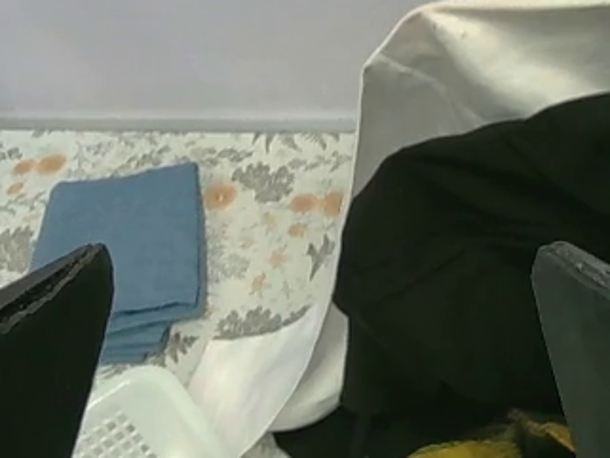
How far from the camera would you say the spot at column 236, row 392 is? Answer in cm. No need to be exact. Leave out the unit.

69

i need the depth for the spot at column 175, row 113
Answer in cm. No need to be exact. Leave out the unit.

100

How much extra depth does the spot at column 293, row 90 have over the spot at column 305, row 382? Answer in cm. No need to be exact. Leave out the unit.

27

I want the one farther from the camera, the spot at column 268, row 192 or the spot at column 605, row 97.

spot at column 268, row 192

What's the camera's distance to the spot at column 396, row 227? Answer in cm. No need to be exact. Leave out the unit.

34

